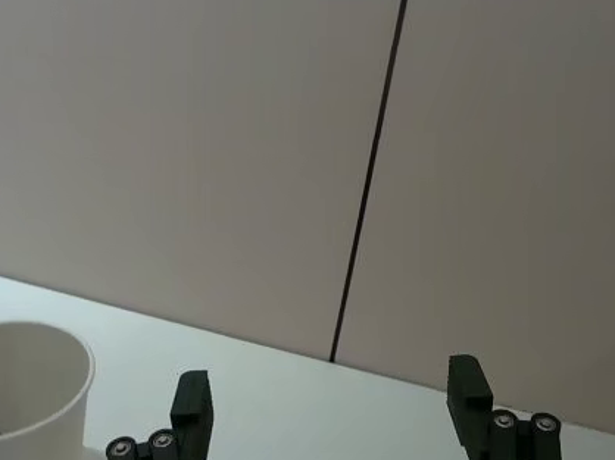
distance camera to the surface at 475,122: 398 mm
the surface at 240,249 distance from lens: 488 mm
the surface at 527,247 camera distance: 428 mm
